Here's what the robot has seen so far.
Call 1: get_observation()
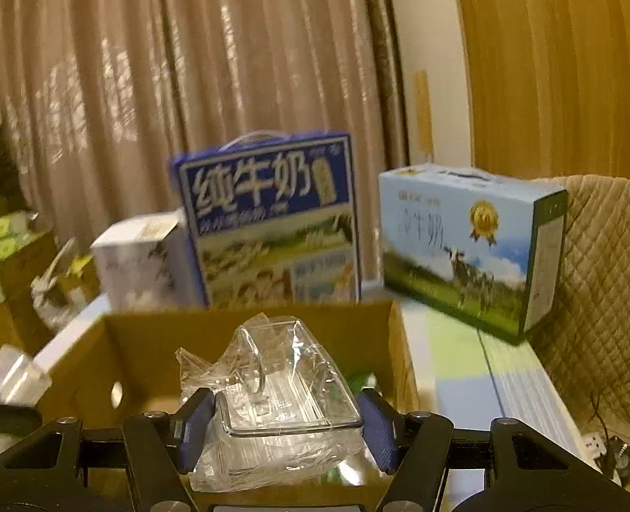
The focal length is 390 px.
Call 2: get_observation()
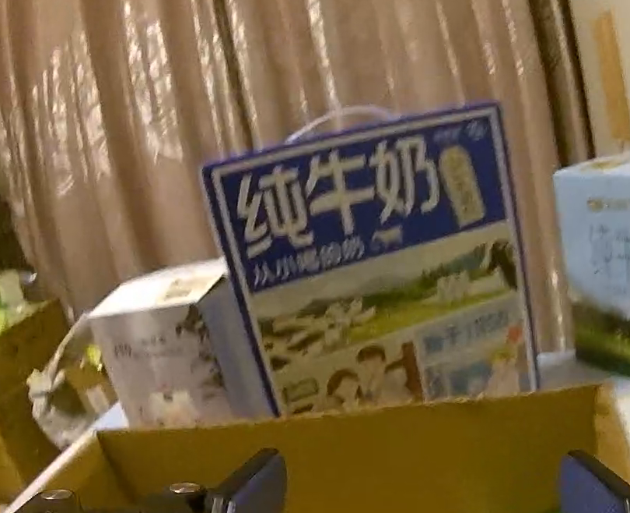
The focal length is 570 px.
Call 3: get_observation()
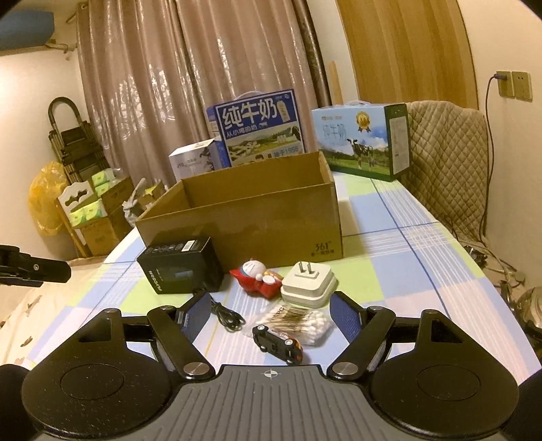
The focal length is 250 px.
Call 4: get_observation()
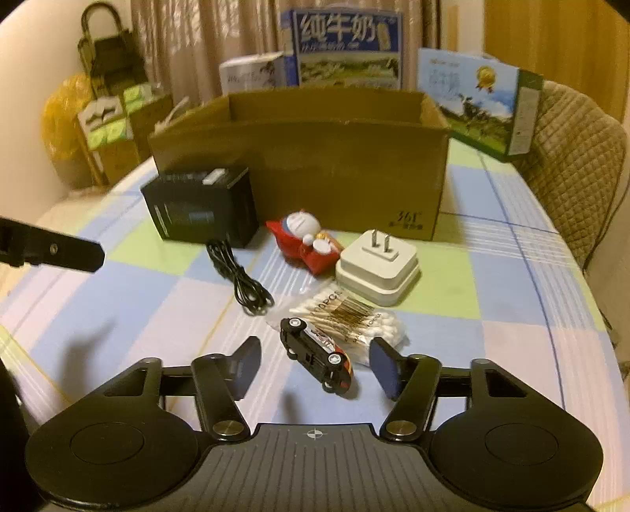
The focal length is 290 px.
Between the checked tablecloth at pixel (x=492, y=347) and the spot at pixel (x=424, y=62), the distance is 25.1 inches.
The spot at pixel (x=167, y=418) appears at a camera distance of 2.2 inches.
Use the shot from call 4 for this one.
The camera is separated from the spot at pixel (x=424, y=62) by 20.4 inches.
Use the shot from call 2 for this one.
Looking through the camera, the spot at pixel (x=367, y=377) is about 16.7 inches away.
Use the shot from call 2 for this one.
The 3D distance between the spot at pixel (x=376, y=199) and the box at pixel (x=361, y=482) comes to 7.5 inches.
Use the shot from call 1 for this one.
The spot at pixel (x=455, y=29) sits 23.0 inches from the camera.
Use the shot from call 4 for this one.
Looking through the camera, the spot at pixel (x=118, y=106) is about 47.0 inches away.
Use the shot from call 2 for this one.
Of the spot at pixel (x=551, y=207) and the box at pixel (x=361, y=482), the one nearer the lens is the box at pixel (x=361, y=482).
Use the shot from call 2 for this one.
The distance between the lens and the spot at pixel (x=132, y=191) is 66.9 inches.
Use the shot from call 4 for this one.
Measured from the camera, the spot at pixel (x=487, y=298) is 9.5 inches away.
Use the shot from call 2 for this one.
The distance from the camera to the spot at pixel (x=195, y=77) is 61.0 inches.
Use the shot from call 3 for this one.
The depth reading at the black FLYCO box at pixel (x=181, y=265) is 14.6 inches.
